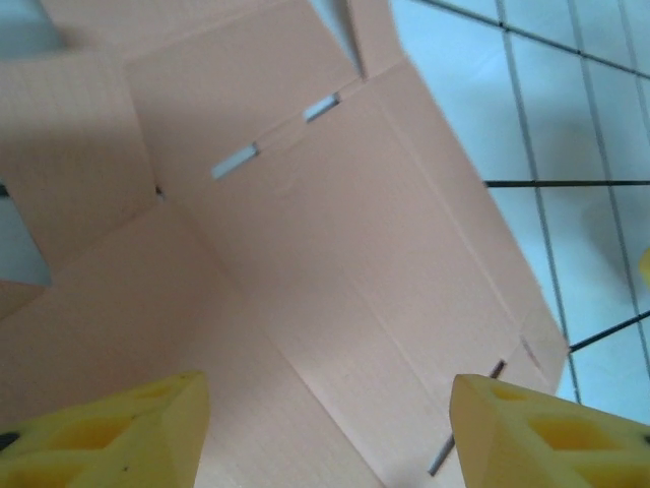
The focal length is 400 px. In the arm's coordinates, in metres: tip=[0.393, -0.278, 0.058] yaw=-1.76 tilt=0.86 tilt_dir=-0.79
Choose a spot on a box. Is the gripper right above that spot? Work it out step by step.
Box: pixel (343, 271)
Spot straight below the gripper: (251, 375)
Gap right in the image ≈ 0.037 m
Gap up in the image ≈ 0.037 m
Image right, in the arm's axes = (cos(yaw), sin(yaw)) = (cos(-1.76), sin(-1.76)) = (-0.188, -0.982)
Image up, in the arm's axes = (-sin(yaw), cos(yaw)) = (0.982, -0.188)
Move = gap right × image right + gap up × image up = 0.037 × (-0.188, -0.982) + 0.037 × (0.982, -0.188) = (0.029, -0.043) m
Goal = tip + move = (0.393, -0.278) + (0.029, -0.043) = (0.422, -0.321) m
Length of the move = √(0.029² + (-0.043)²) = 0.052 m
Lined up (within 0.02 m)? 0.052 ≥ 0.02, so no
